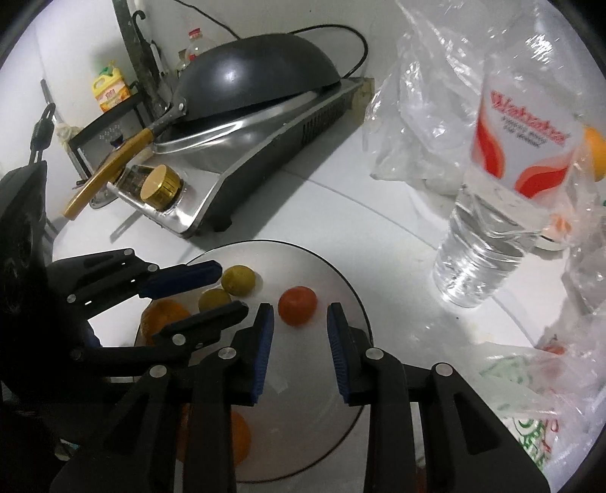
Which one is farther, camera-wise: the point at (163, 362) or the plate near (352, 300)?
The plate near (352, 300).

For this photo, is the point at (440, 155) or the point at (428, 248) closer to the camera?
The point at (440, 155).

What is the distance between the camera and the point at (305, 293)? Report lengths in inches.
Approximately 6.2 inches.

Say how far the plate near (352, 300) is from the point at (428, 248). Report lengths in inches.
Approximately 4.0 inches.

Depth to the point at (462, 190), please. Report lengths in inches.
Approximately 4.3 inches.

Please compute the straight-line distance between the point at (440, 155) and the point at (277, 441). Report lengths in inches.
Approximately 9.2 inches.

Q: distance between the point at (372, 256) and the point at (163, 362)? Report lengths in inches.
Approximately 6.8 inches.

Does the point at (277, 441) fall at a range of less than 2 inches from the camera?
No.

